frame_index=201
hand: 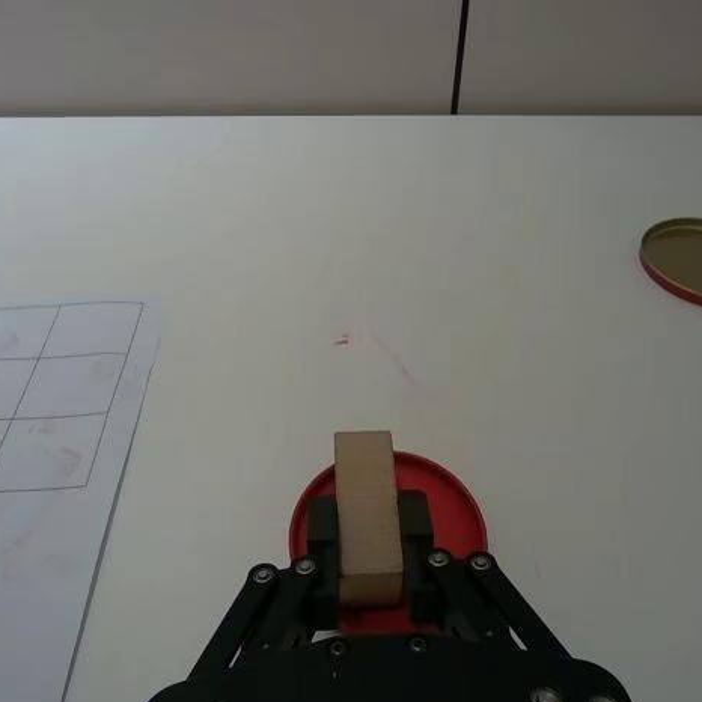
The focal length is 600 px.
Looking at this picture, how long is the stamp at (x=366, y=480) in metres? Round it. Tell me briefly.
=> around 0.05 m
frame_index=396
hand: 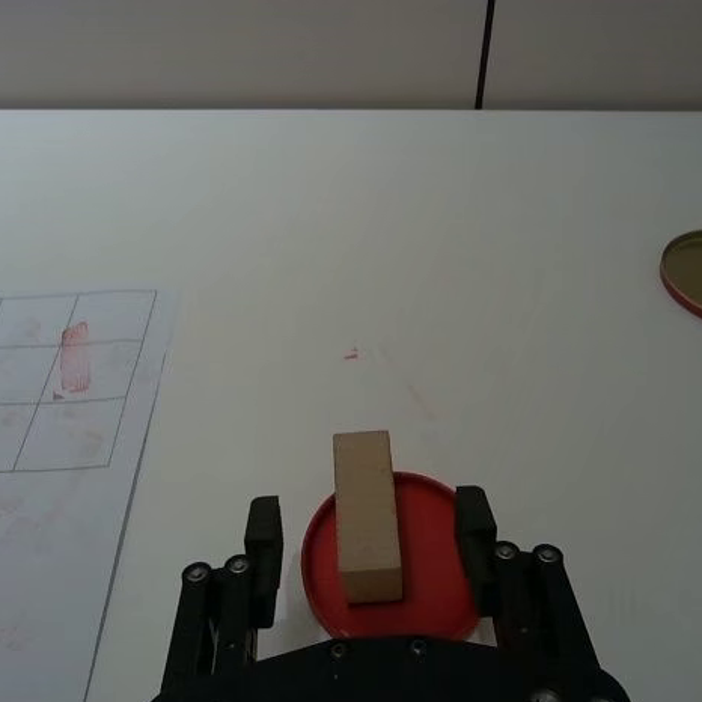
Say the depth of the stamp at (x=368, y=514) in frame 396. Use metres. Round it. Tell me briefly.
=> 0.18 m or so.
